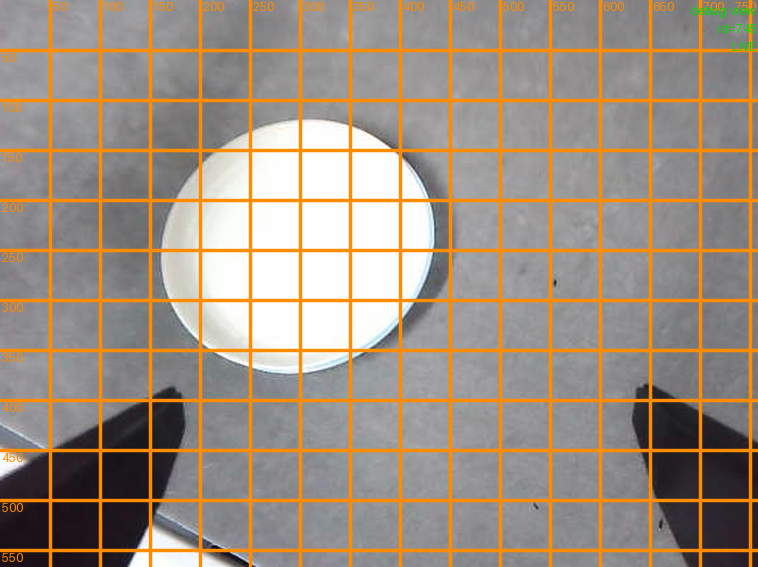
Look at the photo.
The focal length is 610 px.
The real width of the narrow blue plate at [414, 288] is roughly 8.3 inches.
